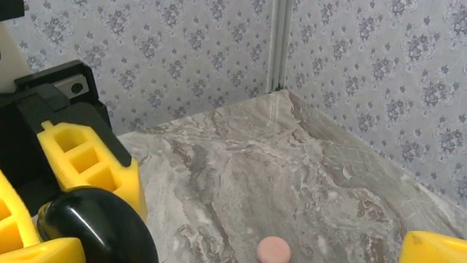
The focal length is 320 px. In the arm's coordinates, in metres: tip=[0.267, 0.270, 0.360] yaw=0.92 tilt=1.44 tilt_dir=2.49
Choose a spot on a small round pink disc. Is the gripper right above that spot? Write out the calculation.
Small round pink disc: at (274, 253)
Going straight down, the gripper lands: below the image
Error right in the image ≈ 0.060 m
Error up in the image ≈ 0.230 m
Image right, in the arm's axes = (cos(yaw), sin(yaw)) = (cos(0.92), sin(0.92)) = (0.606, 0.796)
Image up, in the arm's axes = (-sin(yaw), cos(yaw)) = (-0.796, 0.606)
Move = error right * image right + error up * image up = 0.060 * (0.606, 0.796) + 0.230 * (-0.796, 0.606) = (-0.147, 0.187) m
New position = tip + move = (0.267, 0.270) + (-0.147, 0.187) = (0.120, 0.457) m
Distance to move = sqrt((-0.147)^2 + 0.187^2) = 0.238 m
Lined up (within 0.02 m)? 0.238 >= 0.02, so no
